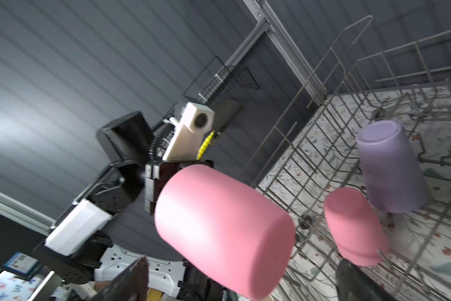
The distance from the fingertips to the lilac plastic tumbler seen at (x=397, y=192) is 12.0 inches.
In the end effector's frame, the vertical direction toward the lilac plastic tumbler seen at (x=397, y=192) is down.
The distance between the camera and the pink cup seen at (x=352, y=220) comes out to 10.6 inches.
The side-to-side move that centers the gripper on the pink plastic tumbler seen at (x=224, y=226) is 0.5 inches to the left.
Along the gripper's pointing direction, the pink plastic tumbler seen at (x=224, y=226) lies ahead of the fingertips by 1.3 inches.
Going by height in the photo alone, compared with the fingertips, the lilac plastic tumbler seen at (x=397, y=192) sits higher.
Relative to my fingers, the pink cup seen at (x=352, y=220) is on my right.
